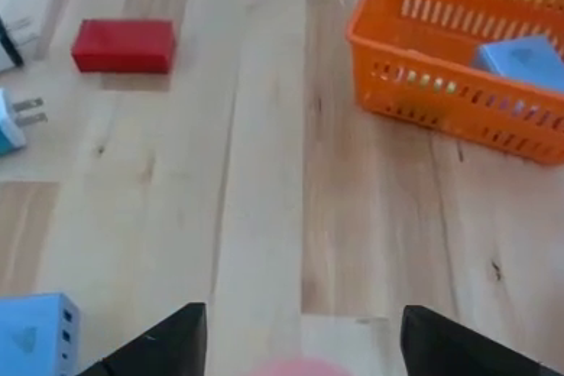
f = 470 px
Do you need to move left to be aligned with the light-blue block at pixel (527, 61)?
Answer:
nope
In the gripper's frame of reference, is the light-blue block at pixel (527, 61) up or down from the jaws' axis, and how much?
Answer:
6.0 cm up
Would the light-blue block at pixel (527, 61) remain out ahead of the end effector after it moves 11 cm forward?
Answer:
yep
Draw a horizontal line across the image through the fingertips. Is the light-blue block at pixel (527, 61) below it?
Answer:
nope
